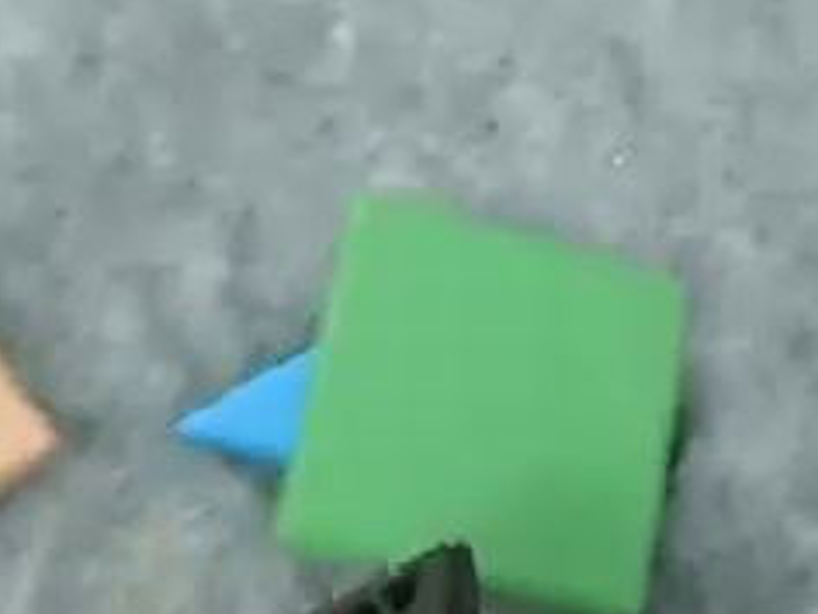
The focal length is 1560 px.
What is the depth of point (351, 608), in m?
0.112
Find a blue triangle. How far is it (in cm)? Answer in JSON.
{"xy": [251, 424], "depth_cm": 15.2}
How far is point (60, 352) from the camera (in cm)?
15.6
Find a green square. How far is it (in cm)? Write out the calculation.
Location: (497, 369)
Opposite edges: (316, 366), (672, 442)
Apparent size = √((672 − 316)² + (442 − 366)²) = 364 px
True size ≈ 3.5 cm
Distance from the camera = focal length × true size ÷ apparent size = 1560 × 3.5 ÷ 364 = 15.0 cm
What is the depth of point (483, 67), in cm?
17.3
